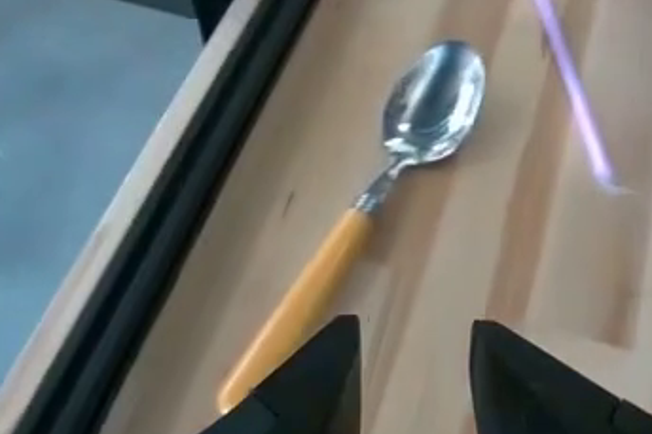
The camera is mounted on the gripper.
does the tool need to go right to center on the thin pink straw at (558, 38)
A: Yes
B: No

A

What's the remaining forward stroke to the thin pink straw at (558, 38)?
A: 0.43 m
B: 0.23 m
C: 0.82 m
D: 0.12 m

B

